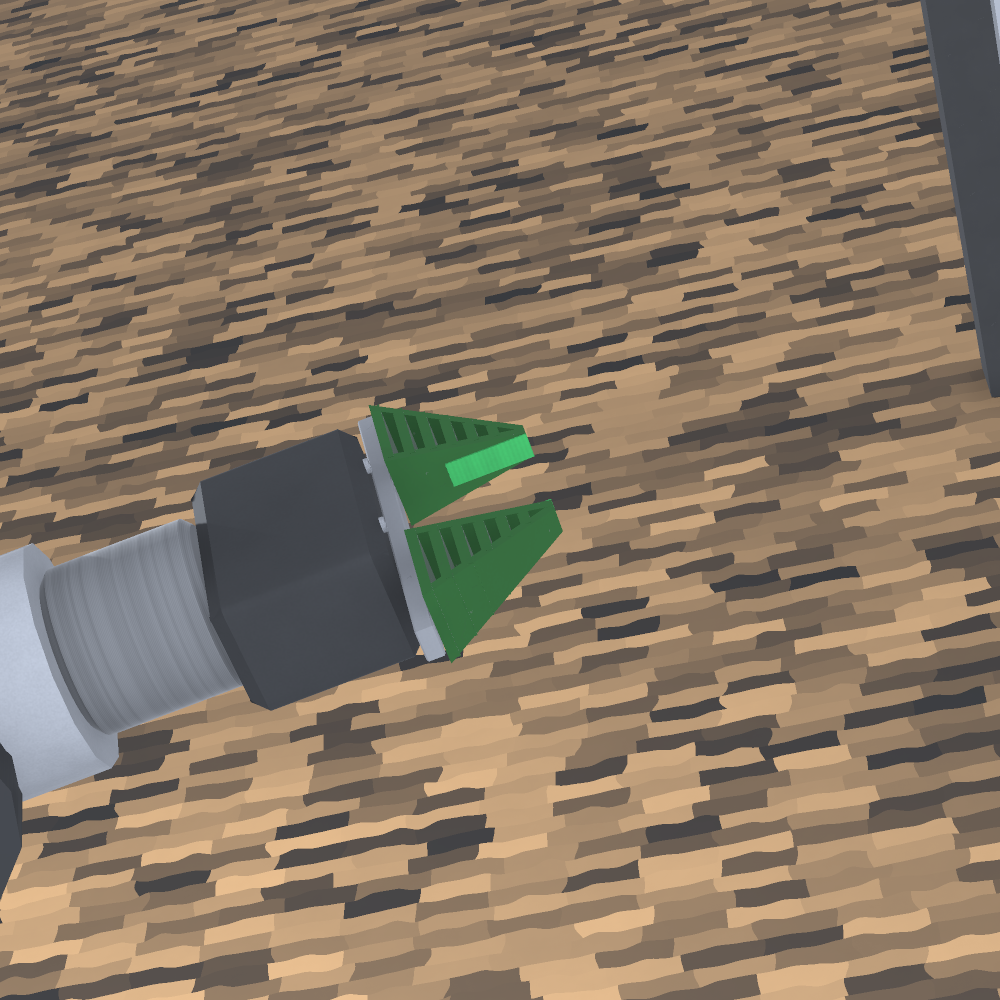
**Where along the depth axis is pixel 855,480, counting from the camera? Use feet. Round it.**
The depth of pixel 855,480 is 8 feet.

**Taking depth into account, what's the distance between pixel 855,480 and pixel 53,552? Use feet. Round it.**
Pixel 855,480 and pixel 53,552 sit about 3 feet from each other.

**Now determine: pixel 208,953 or pixel 9,444, which is farther from the camera?**
Depth comparison of pixel 208,953 and pixel 9,444: the farther is pixel 9,444.

**What's the camera's distance to pixel 231,695? Use feet. Round it.**
In camera coordinates, pixel 231,695 has a depth of 8 feet.

**Checking: how far is pixel 9,444 from pixel 208,953? Use feet. Round it.**
Pixel 9,444 and pixel 208,953 are 4 feet apart.

